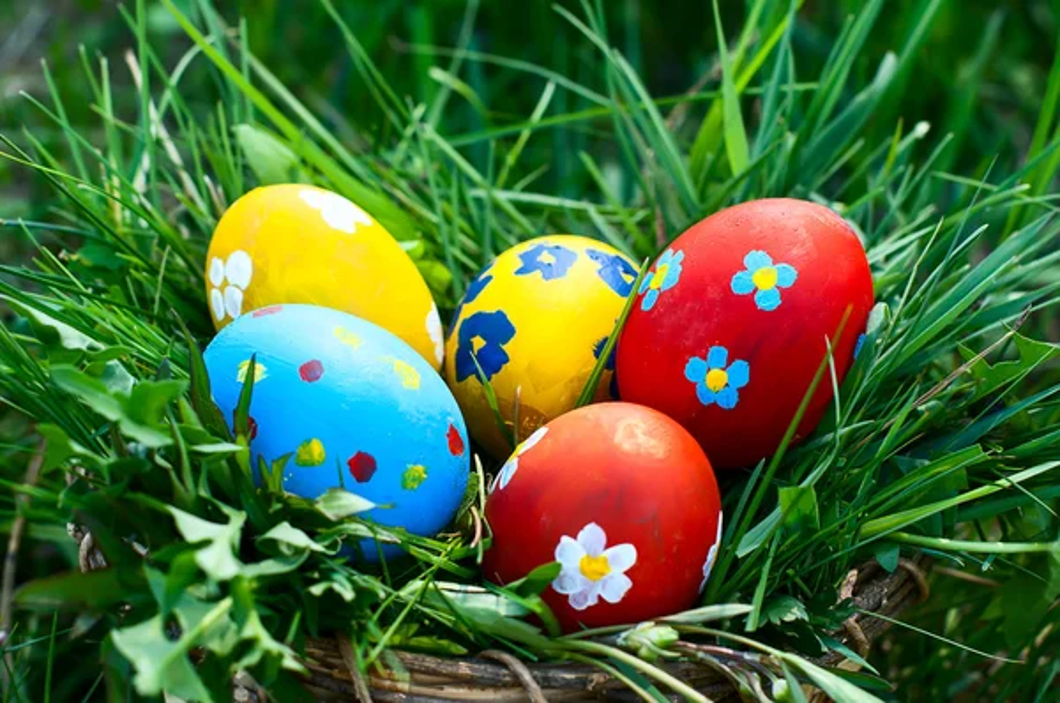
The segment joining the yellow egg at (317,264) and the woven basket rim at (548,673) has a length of 10.8cm.
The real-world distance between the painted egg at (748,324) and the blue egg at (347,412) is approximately 8.2cm.
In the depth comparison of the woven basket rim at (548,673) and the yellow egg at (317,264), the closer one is the woven basket rim.
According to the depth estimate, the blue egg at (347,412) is 34.0cm from the camera.
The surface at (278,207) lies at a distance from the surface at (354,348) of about 4.8cm.
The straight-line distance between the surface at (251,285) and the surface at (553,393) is 6.8cm.
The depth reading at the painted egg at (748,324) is 35.4cm.
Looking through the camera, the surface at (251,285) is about 37.8cm away.
